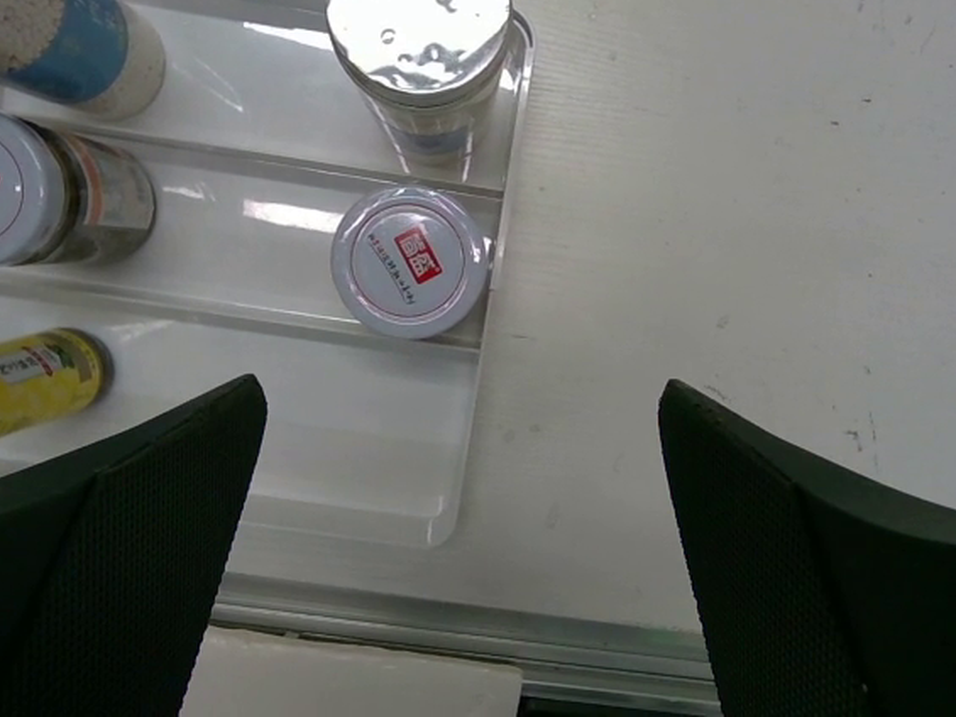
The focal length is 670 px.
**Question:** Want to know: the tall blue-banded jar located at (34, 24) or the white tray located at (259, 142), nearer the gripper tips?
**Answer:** the tall blue-banded jar

